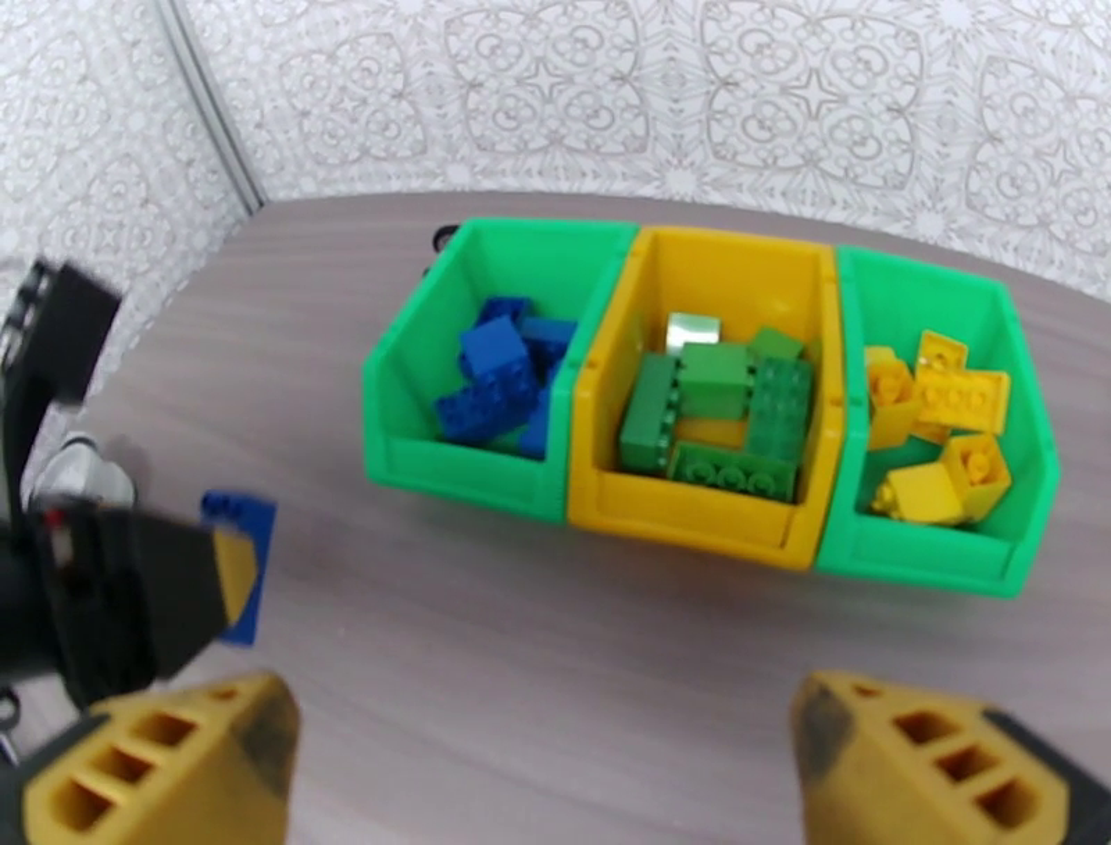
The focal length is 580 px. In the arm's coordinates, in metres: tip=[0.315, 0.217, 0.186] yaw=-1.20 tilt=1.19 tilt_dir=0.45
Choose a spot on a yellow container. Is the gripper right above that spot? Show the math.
Yellow container: at (754, 282)
Going straight down, the gripper lands at: (634, 783)
Error right in the image ≈ 0.101 m
Error up in the image ≈ 0.257 m
Image right, in the arm's axes = (cos(yaw), sin(yaw)) = (cos(-1.20), sin(-1.20)) = (0.362, -0.932)
Image up, in the arm's axes = (-sin(yaw), cos(yaw)) = (0.932, 0.362)
Move = error right × image right + error up × image up = 0.101 × (0.362, -0.932) + 0.257 × (0.932, 0.362) = (0.276, -0.001) m
Target = tip + move = (0.315, 0.217) + (0.276, -0.001) = (0.591, 0.216) m
Length of the move = √(0.276² + (-0.001)²) = 0.276 m
Lined up (within 0.02 m)? 0.276 ≥ 0.02, so no
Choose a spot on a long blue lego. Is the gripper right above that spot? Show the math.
Long blue lego: at (249, 514)
Going straight down, the gripper lands at: (634, 783)
Error right in the image ≈ -0.143 m
Error up in the image ≈ 0.091 m
Image right, in the arm's axes = (cos(yaw), sin(yaw)) = (cos(-1.20), sin(-1.20)) = (0.362, -0.932)
Image up, in the arm's axes = (-sin(yaw), cos(yaw)) = (0.932, 0.362)
Move = error right × image right + error up × image up = -0.143 × (0.362, -0.932) + 0.091 × (0.932, 0.362) = (0.033, 0.166) m
Target = tip + move = (0.315, 0.217) + (0.033, 0.166) = (0.348, 0.383) m
Length of the move = √(0.033² + 0.166²) = 0.169 m
Lined up (within 0.02 m)? 0.169 ≥ 0.02, so no
